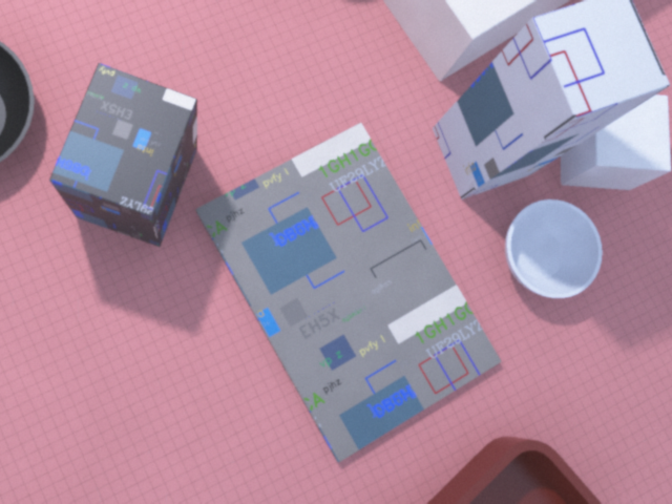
Question: Compute the depth of the surface at (512, 179) in camera coordinates. Give it in cm. A rough figure will do. Don't use digits.
Answer: sixty-eight centimetres

Question: please estimate depth for the box at (549, 92)
Give it in cm. A rough figure will do. Don't use digits.
Answer: fifty centimetres

Question: If I drew a straight line from the box at (549, 92) to the book at (348, 290), how long would it be? Give it in cm. A rough figure will do. Don't use digits.
Answer: twenty-three centimetres

